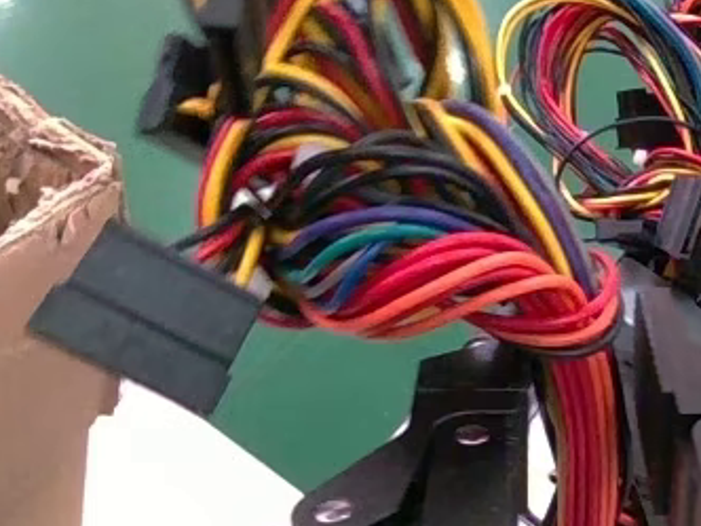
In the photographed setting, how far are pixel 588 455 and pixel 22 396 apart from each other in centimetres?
26.7

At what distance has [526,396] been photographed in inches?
4.85

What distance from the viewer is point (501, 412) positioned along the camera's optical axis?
0.385 ft

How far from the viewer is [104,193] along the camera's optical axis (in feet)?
1.055

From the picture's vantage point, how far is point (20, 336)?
12.88 inches

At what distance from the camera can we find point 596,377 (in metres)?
0.126

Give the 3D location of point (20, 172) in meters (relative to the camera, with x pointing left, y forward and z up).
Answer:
(0.109, 0.340, 0.030)

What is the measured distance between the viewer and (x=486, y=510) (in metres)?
0.097

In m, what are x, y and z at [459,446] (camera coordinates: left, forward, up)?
(-0.013, 0.111, -0.022)

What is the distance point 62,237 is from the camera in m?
0.312

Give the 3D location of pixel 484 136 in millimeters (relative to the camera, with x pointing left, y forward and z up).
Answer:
(-18, 122, 17)

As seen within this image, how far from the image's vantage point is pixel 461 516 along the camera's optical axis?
9.7 cm

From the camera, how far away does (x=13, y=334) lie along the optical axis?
32.2 centimetres
